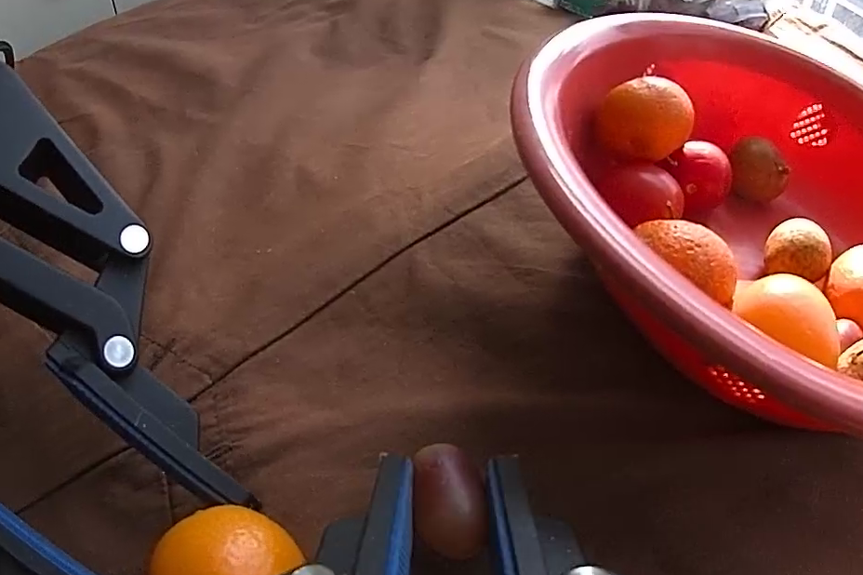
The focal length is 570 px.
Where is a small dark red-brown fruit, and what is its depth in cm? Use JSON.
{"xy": [450, 502], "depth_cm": 11.6}
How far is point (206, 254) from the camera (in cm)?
18.0
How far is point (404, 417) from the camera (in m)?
0.148
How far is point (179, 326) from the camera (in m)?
0.163
